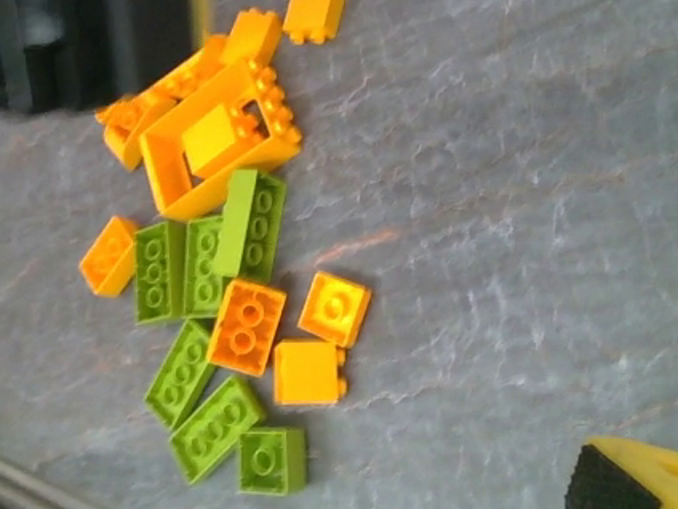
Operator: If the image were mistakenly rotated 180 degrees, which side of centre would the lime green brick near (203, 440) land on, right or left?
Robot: Right
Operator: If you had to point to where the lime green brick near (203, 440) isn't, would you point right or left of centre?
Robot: Right
